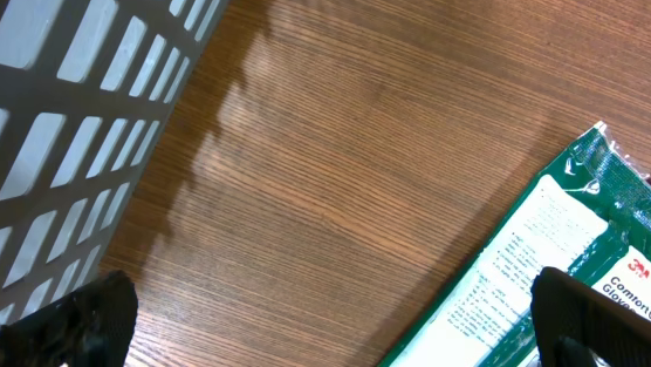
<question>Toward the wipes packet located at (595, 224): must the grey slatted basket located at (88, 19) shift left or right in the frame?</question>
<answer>Right.</answer>
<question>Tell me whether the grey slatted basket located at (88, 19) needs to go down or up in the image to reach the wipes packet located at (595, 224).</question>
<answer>Down.</answer>
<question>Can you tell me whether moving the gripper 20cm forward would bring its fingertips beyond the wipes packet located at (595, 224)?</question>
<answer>Yes.</answer>
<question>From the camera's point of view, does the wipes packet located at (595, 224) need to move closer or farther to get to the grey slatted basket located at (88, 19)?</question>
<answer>Closer.</answer>
